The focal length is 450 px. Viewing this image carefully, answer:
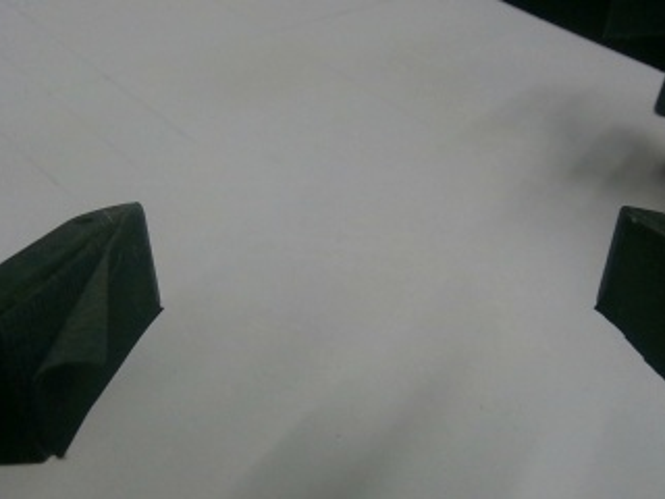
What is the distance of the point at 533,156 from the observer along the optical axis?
0.269 m

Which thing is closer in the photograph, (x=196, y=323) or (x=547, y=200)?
(x=196, y=323)

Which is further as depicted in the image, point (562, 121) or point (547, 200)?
point (562, 121)

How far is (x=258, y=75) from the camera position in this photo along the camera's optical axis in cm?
27.6

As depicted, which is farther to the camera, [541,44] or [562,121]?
[541,44]

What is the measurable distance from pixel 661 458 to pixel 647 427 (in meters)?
0.011

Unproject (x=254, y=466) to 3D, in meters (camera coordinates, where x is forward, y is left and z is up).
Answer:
(0.129, 0.022, -0.062)

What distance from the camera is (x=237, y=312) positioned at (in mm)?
163

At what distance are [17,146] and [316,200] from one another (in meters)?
0.131

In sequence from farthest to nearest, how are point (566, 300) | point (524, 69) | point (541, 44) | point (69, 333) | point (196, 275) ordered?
1. point (541, 44)
2. point (524, 69)
3. point (566, 300)
4. point (196, 275)
5. point (69, 333)

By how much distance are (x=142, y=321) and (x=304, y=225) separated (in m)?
0.117

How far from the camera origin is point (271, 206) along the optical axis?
0.661 feet

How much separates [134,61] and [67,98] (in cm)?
5.0

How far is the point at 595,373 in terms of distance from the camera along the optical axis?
17.1 cm

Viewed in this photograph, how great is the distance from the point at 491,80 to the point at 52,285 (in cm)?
34.0

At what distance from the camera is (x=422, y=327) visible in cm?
17.2

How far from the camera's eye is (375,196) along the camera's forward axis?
8.59 inches

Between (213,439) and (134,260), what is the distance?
2.89 inches

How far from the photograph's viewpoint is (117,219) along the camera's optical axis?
0.079 m

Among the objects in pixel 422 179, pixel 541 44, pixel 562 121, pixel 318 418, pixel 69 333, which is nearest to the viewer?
pixel 69 333

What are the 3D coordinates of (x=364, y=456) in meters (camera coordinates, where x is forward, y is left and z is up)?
(0.136, -0.010, -0.063)

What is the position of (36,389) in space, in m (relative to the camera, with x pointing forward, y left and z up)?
(0.059, 0.038, -0.018)

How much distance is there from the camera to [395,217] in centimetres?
21.1
